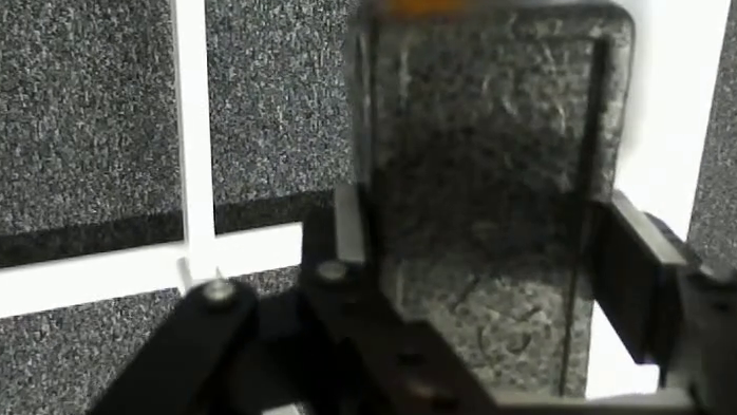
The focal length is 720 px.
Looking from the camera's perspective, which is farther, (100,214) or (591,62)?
(100,214)

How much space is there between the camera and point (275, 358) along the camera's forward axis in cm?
12.1

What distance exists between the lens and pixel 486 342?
16.4 cm

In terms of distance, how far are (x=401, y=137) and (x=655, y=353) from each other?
0.061m

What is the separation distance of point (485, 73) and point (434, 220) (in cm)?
3.3

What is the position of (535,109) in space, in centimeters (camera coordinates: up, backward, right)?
(2.0, -14.5, 3.3)

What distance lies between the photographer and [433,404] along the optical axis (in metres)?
0.092

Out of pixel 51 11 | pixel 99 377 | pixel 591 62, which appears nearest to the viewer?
pixel 591 62

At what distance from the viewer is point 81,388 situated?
1.030m

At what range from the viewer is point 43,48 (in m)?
0.839

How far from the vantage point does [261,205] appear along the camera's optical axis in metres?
1.039

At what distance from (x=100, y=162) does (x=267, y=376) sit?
86.8cm

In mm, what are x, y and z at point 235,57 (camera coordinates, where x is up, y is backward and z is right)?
(200, -942, -176)

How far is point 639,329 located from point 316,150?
91.6 centimetres

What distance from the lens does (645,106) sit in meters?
0.188

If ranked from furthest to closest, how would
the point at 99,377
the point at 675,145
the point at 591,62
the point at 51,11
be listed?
the point at 99,377
the point at 51,11
the point at 675,145
the point at 591,62

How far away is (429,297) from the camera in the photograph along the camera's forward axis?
0.159 metres

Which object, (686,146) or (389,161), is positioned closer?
(389,161)

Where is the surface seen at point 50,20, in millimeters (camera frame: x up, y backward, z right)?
(223, -830, -380)

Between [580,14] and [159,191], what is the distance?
889 millimetres

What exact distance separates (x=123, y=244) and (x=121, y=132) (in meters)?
0.158

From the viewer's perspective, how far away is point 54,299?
2.830 feet

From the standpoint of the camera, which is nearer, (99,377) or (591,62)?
(591,62)
